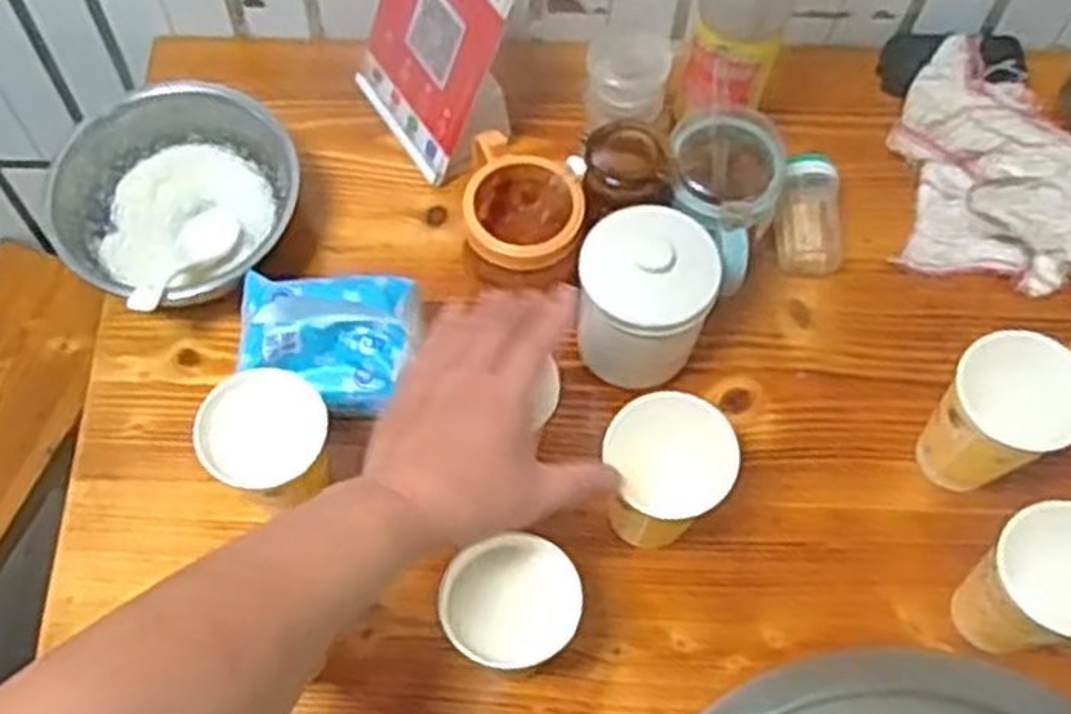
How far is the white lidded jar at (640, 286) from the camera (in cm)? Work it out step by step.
Opposite edges: (645, 205), (645, 392)
Physical size ≈ 12.3 cm
Size in pixels = 392 − 205 = 187 px
Focal length ≈ 1070 px
Depth = focal length × physical size / size in pixels = 1070 × 12.3 / 187 = 70.4 cm
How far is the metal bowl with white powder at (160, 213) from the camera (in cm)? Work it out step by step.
Opposite edges: (45, 194), (300, 194)
Physical size ≈ 18.5 cm
Size in pixels = 300 − 45 = 255 px
Depth = focal length × physical size / size in pixels = 1070 × 18.5 / 255 = 77.6 cm
